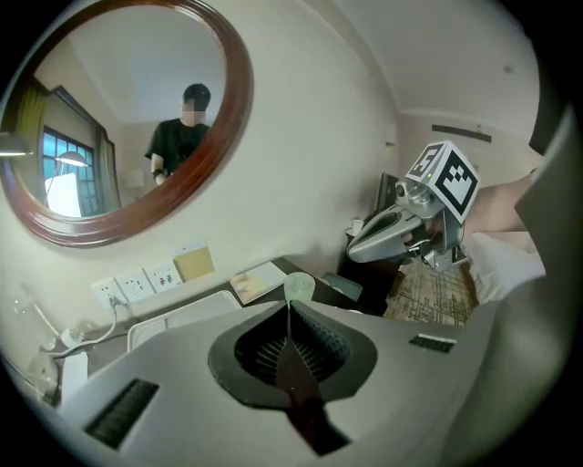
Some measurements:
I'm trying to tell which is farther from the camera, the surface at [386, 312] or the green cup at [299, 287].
I think the surface at [386, 312].

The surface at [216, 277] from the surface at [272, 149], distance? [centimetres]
About 49.1 centimetres.

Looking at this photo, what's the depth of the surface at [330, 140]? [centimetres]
Approximately 63.9 centimetres.

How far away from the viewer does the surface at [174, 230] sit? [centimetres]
31.2 centimetres.

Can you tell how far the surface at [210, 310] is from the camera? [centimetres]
Maybe 32.2 centimetres.

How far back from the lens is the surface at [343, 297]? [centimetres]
It's 39.2 centimetres away.

